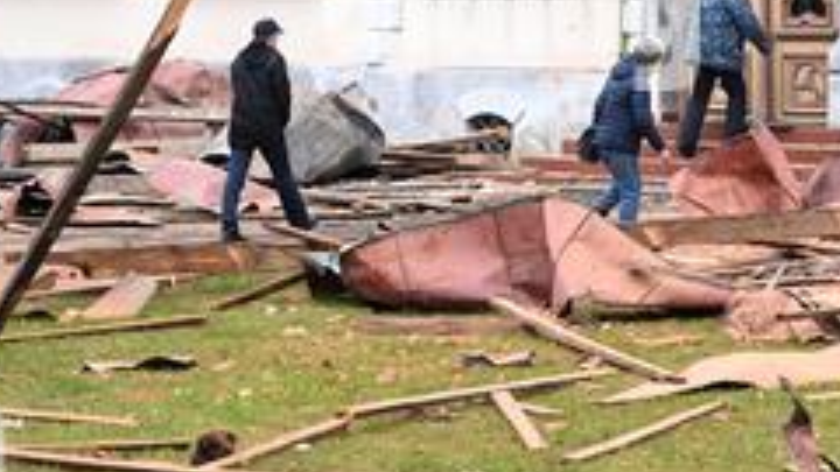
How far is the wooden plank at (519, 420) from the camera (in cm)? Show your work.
Endpoints: (497, 390), (542, 451)
Real size ≈ 31.7 cm
Apparent size = √((542 - 497)² + (451 - 390)²) = 76 px
Focal length ≈ 2950 px
Distance from the camera = focal length · real size / apparent size = 2950 · 31.7 / 76 = 1230.5 cm
